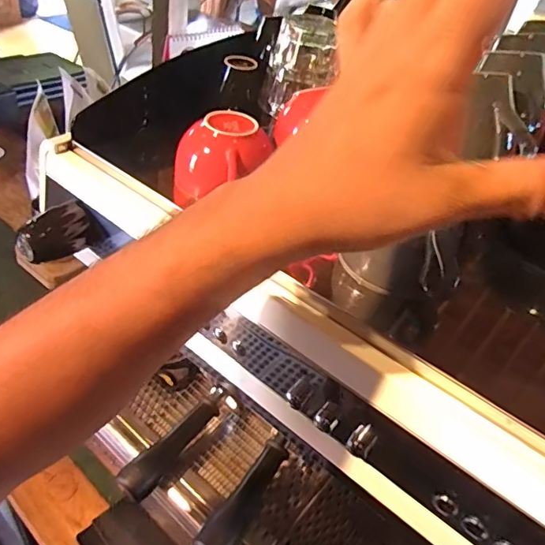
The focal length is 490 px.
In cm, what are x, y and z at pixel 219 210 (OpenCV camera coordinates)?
(-2.4, -2.8, 22.0)

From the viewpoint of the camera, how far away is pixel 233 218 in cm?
21.5

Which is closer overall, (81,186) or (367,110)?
(367,110)

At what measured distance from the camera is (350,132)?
201 mm

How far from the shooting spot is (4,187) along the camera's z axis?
3.518 feet

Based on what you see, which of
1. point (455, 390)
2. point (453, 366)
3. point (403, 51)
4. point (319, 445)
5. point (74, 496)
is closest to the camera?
point (403, 51)

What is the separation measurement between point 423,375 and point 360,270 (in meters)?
0.10

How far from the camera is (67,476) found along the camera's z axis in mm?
628

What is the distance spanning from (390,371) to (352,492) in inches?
12.68

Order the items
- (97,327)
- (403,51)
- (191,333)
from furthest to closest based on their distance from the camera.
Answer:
(191,333) → (97,327) → (403,51)

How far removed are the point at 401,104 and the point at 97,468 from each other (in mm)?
621

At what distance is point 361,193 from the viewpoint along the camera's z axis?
0.20 meters

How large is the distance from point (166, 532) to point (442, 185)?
22.36 inches

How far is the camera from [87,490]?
62.8 centimetres

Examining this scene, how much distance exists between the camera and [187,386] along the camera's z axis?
0.62 meters

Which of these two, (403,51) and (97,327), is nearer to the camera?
(403,51)

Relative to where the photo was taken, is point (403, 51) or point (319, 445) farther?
point (319, 445)

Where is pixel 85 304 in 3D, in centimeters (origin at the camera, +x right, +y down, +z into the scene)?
(-9.1, 1.5, 23.1)

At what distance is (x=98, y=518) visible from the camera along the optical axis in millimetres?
592

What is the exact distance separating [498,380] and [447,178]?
401 mm

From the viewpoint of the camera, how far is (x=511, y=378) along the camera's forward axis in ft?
1.74

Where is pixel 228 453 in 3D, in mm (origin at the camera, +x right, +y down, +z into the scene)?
(-54, 215, 588)

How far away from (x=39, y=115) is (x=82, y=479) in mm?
644
